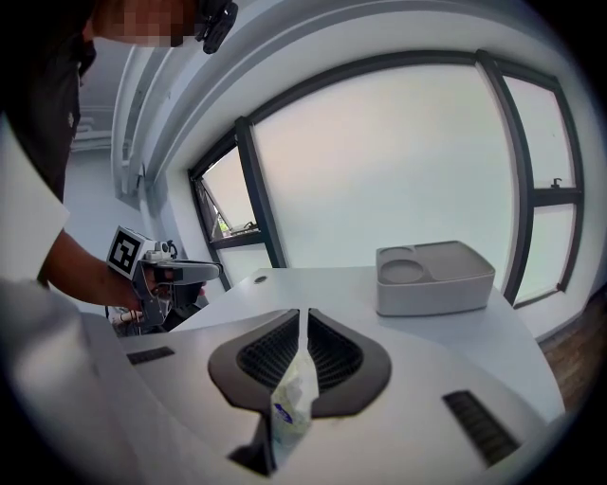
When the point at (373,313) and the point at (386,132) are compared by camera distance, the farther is the point at (386,132).
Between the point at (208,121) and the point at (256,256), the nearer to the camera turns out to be the point at (208,121).
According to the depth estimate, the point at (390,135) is 584 mm from the camera.
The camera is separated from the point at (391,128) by 567 mm.
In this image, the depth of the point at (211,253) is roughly 1467 mm.
